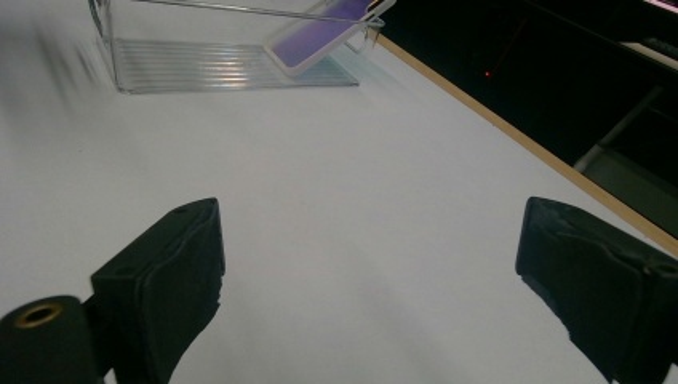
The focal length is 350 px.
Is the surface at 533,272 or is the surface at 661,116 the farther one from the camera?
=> The surface at 661,116 is farther.
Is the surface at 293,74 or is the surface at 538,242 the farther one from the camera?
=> The surface at 293,74 is farther.
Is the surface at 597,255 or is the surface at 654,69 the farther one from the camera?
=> The surface at 654,69 is farther.
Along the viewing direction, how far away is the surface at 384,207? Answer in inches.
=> Maybe 10.4 inches.
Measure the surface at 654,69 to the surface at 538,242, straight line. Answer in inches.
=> They're about 42.1 inches apart.
